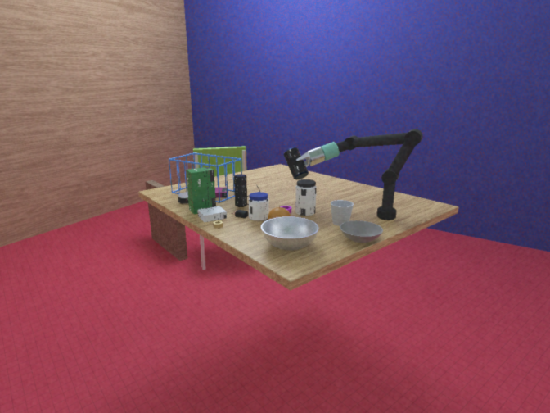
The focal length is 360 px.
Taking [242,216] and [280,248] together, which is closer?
[280,248]

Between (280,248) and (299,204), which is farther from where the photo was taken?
(299,204)

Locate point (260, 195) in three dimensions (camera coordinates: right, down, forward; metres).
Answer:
(-0.055, -0.041, 1.367)

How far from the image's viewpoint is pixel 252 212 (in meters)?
1.37

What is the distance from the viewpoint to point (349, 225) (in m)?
1.27

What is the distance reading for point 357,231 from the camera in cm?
127.1

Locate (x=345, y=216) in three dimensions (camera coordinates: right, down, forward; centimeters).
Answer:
(25.2, 3.7, 132.1)

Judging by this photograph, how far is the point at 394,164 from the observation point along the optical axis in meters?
1.33

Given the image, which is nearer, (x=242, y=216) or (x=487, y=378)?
(x=242, y=216)

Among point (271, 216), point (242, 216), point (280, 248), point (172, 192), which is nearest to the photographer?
point (280, 248)

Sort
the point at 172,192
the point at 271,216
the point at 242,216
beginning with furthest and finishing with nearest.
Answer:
the point at 172,192 > the point at 242,216 > the point at 271,216

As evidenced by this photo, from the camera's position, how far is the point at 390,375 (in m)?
1.77

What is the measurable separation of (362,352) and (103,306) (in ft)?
5.21

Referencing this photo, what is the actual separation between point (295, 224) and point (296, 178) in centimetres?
31.5

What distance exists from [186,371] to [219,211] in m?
0.90

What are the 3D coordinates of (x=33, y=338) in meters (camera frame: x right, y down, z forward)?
(-1.363, 0.742, 1.960)

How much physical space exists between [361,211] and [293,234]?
386 millimetres

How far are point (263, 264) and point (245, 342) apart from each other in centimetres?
108.6

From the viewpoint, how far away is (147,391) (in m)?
1.64

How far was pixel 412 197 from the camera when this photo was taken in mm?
1669

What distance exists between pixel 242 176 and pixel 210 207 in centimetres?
18.6

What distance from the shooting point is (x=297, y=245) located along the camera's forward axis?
3.599ft

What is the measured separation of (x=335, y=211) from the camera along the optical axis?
4.337 feet
